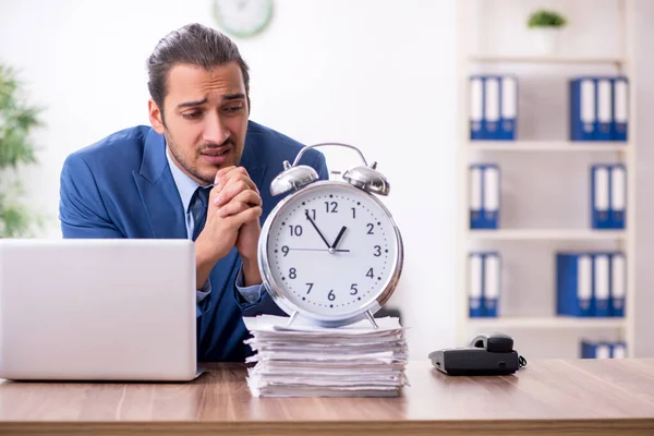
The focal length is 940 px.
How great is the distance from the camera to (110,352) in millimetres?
1538

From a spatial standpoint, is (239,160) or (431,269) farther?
(431,269)

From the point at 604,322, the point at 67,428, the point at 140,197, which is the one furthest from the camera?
the point at 604,322

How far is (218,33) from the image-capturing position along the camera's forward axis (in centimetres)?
224

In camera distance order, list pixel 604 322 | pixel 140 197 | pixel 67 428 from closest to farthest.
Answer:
1. pixel 67 428
2. pixel 140 197
3. pixel 604 322

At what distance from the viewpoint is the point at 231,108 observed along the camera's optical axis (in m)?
2.17

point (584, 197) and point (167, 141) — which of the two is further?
point (584, 197)

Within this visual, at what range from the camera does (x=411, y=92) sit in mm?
4773

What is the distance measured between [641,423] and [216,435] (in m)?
0.59

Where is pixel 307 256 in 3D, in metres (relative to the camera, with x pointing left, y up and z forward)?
(0.03, -0.06, 1.53)

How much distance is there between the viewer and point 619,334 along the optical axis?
469 cm

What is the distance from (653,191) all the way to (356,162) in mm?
1530

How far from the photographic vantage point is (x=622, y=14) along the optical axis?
4.75m

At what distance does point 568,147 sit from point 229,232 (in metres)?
2.97

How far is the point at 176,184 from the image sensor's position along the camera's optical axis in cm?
226

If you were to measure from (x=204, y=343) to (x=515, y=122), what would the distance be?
8.52 ft

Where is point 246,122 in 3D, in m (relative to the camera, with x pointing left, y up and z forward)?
(0.19, 0.23, 2.23)

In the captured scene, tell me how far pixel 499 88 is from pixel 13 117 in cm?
229

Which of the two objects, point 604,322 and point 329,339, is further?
point 604,322

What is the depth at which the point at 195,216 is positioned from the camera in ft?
7.39

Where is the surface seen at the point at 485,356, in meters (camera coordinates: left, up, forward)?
(-0.28, -0.25, 1.66)

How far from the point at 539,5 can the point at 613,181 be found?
3.23 ft

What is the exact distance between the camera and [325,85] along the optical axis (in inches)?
186
